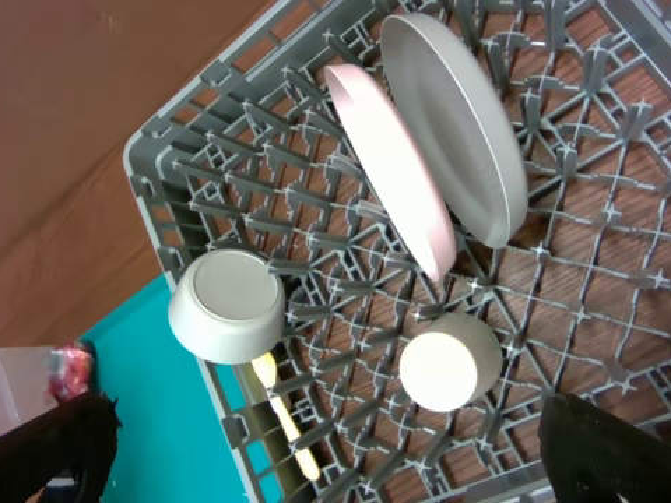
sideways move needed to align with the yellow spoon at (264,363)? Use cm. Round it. Probably 7 cm left.
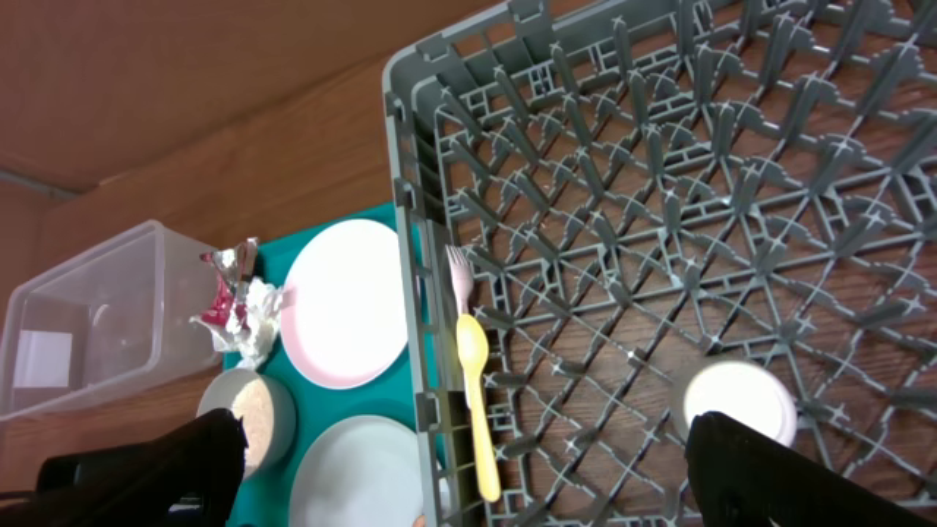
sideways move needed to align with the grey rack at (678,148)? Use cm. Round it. Probably 19 cm right.
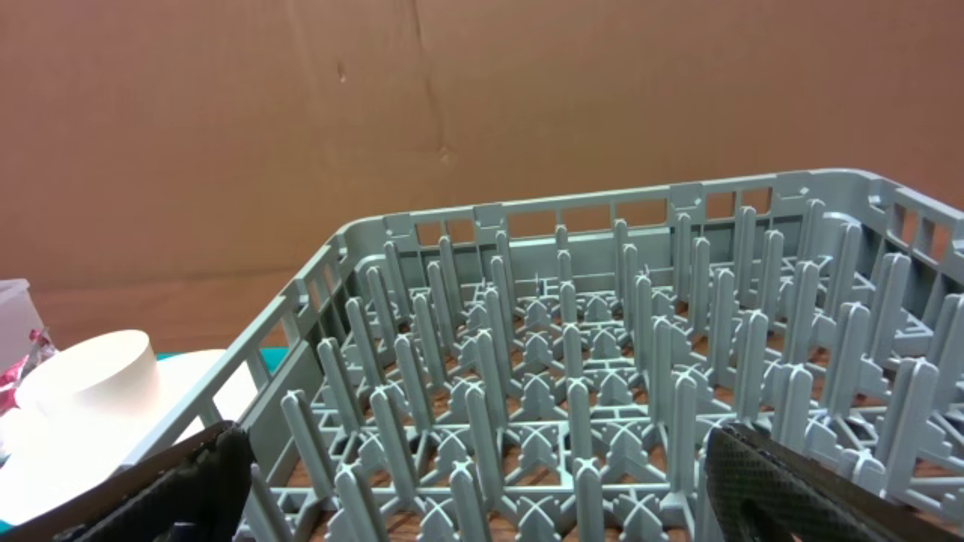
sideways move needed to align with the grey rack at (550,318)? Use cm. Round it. Probably 6 cm right.
